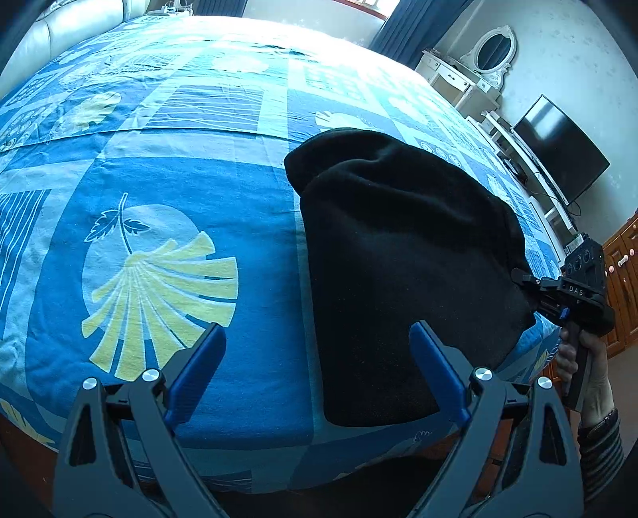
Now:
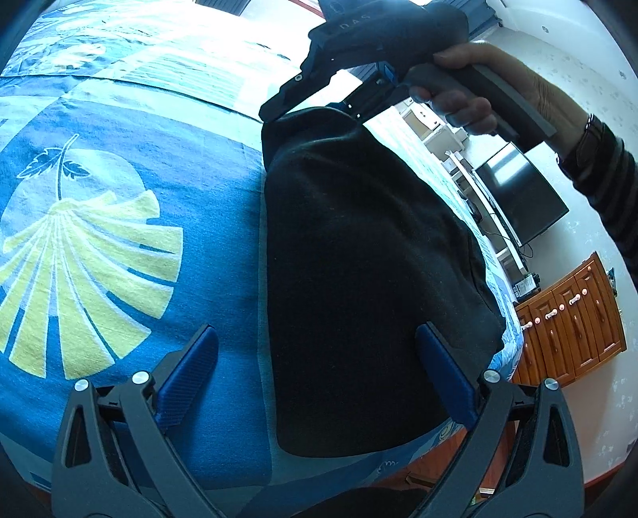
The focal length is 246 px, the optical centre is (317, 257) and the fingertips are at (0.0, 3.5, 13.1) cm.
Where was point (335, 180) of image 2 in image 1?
[360, 202]
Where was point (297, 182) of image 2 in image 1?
[325, 210]
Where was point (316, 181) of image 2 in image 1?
[342, 206]
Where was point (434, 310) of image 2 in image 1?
[457, 303]
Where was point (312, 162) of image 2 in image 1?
[338, 188]
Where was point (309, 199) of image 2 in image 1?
[337, 225]
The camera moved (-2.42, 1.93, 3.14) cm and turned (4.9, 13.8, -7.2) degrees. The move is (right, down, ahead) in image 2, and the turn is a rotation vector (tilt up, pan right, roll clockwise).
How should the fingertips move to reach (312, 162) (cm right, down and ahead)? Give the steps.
Same point in image 1: (338, 188)
Lens distortion: small
Without the rotation = (338, 188) rotated by (-4.9, -13.8, 7.2) degrees = (286, 209)
Disparity in y = 209 - 162 = 47 px
Pixels from centre = 209 - 257 = -48 px
Depth = (focal length * move down - pixels from centre * move ahead) / disparity = (246 * 1.93 - (-48) * 3.14) / 47 = (474.78 - (-150.72)) / 47 = 625.5 / 47 = 13.3 cm
Right of the camera ≈ -0.3 cm
Down from the camera ≈ -5.4 cm
From the fingertips = (right, down, depth) - fingertips = (-0.3, -5.4, 13.3) - (0.0, 3.5, 13.1) = (-0.3, -8.9, 0.2) cm
Is that point where the fingertips would close? no
